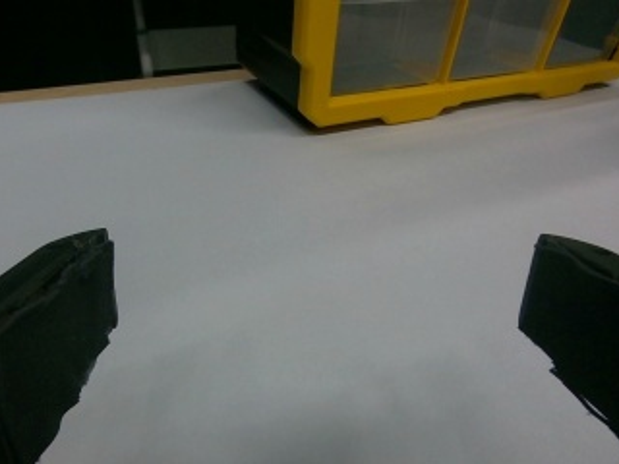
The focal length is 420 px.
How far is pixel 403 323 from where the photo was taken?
0.594ft

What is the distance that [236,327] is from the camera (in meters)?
0.17

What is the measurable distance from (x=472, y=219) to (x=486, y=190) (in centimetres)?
4.0

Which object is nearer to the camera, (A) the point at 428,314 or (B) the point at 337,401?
(B) the point at 337,401

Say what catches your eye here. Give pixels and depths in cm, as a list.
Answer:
- white table sheet (275,223): 23.1 cm

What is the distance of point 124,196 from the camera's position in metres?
0.24

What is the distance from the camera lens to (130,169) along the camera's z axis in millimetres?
263

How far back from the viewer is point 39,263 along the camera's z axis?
0.233ft

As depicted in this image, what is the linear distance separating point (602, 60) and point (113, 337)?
0.54m

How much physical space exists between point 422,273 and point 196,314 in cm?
10.8

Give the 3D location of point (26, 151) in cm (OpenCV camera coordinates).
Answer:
(-19.3, -5.5, 27.2)

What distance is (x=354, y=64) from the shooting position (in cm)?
31.8

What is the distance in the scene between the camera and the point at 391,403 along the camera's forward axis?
0.15m

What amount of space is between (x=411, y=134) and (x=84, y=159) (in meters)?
0.24

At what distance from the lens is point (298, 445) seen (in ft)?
0.44

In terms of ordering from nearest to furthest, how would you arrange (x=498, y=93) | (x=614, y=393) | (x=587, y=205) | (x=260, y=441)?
(x=614, y=393) < (x=260, y=441) < (x=587, y=205) < (x=498, y=93)

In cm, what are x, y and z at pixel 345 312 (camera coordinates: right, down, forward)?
(1.5, 3.5, 18.3)

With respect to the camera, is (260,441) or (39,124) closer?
(260,441)
